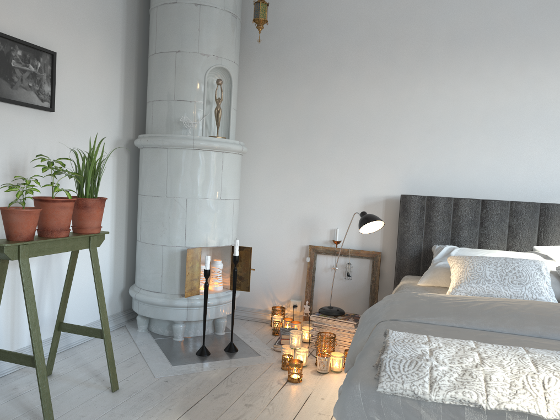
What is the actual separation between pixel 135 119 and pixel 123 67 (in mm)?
368

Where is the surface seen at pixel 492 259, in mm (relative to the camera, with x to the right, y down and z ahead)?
(1129, 262, 2593)

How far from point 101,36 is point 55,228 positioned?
1530mm

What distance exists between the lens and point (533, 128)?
3.15 metres

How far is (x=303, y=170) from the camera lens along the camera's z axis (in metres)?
3.65

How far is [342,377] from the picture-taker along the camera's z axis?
2.75 meters

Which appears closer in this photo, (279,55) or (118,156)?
(118,156)

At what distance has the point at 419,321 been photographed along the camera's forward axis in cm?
199

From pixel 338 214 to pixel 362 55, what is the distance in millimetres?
1140

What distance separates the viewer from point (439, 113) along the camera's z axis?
3.33 metres

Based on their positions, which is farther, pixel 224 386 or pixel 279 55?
pixel 279 55

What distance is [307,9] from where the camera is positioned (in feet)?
11.8

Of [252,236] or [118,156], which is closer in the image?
[118,156]

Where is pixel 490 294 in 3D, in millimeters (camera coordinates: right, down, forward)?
(1051, 423, 2435)

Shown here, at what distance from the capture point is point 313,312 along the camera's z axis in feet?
12.0

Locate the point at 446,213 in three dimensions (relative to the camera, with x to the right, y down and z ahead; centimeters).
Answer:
(108, 2, 318)

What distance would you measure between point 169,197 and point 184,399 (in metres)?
1.29

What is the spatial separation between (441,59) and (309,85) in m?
0.93

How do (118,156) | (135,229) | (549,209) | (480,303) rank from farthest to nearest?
(135,229)
(118,156)
(549,209)
(480,303)

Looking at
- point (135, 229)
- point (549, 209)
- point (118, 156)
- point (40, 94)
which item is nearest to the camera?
point (40, 94)

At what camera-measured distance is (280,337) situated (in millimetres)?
3213

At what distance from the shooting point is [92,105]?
3.09 m

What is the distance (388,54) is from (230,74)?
1.11 meters
